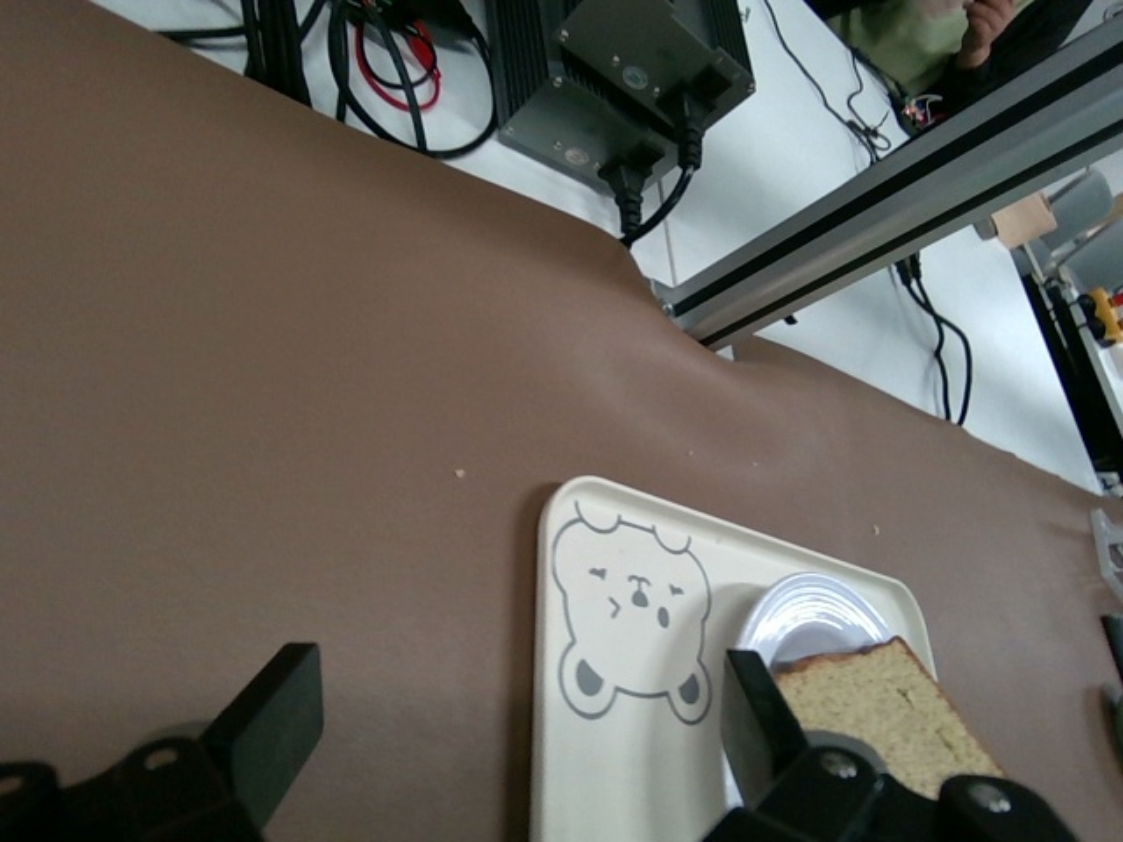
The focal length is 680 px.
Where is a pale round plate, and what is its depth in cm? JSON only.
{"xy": [809, 614], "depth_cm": 39.5}
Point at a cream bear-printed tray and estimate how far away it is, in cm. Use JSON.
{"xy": [653, 583], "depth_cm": 36.1}
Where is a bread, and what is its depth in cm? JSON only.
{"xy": [879, 697], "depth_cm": 37.2}
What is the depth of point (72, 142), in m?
0.24
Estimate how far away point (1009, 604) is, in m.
0.71
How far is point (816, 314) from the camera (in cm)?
64.4
